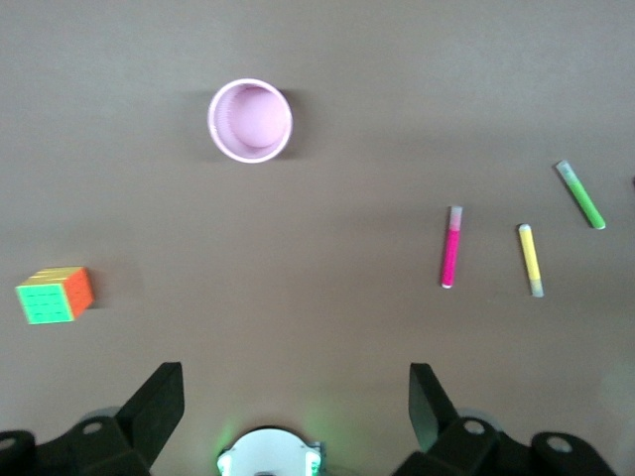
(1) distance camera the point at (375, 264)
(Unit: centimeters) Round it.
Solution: 60 cm or so.
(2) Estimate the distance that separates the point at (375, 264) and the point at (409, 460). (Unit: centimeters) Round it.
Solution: Around 52 cm, point to point.
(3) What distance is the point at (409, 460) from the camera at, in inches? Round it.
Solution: That's 3 in.
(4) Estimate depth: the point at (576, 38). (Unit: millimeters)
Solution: Its depth is about 501 mm.
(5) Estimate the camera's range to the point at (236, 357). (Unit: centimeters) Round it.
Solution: Depth: 64 cm.
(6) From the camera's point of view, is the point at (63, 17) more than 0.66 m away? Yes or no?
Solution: No.
